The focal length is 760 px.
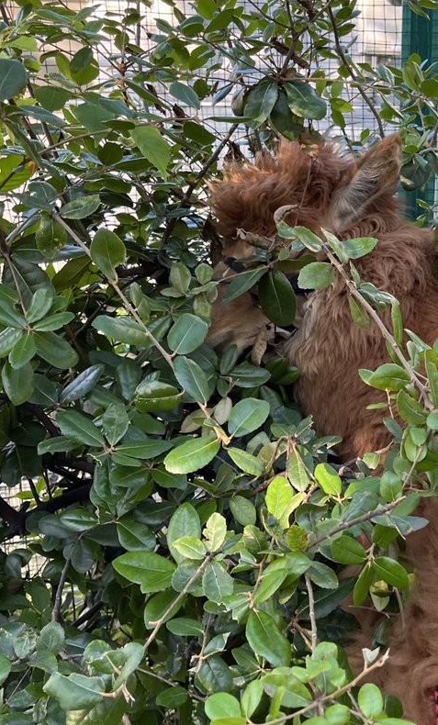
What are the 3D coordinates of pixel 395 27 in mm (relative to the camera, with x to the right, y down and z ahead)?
(915, -1743, 3930)

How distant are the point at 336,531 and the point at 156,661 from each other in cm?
69

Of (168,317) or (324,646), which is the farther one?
(168,317)

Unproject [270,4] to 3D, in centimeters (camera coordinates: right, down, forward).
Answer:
(14, -97, 205)

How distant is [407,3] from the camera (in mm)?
2100

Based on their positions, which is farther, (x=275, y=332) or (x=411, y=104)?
(x=411, y=104)

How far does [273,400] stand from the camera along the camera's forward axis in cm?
142

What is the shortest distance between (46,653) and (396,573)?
0.44 m

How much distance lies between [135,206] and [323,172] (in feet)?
1.43

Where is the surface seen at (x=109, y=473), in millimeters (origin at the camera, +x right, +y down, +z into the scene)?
(-155, 157, 1083)

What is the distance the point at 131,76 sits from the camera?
5.86 ft

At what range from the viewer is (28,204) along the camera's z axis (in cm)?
111

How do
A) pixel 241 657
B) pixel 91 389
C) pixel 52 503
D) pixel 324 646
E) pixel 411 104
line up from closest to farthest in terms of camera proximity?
pixel 324 646 < pixel 241 657 < pixel 91 389 < pixel 52 503 < pixel 411 104

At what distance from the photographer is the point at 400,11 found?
3.99 m

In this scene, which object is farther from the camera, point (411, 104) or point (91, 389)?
point (411, 104)

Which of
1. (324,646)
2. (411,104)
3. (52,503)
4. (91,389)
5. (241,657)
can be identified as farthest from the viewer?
(411,104)

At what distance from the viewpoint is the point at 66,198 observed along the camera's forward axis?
1322 mm

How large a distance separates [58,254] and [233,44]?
0.97 meters

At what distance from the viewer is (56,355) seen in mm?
1061

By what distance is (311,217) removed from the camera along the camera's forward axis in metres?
1.64

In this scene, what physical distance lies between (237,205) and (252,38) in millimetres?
528

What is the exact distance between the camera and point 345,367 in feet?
4.85

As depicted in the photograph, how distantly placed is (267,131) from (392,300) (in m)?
1.10
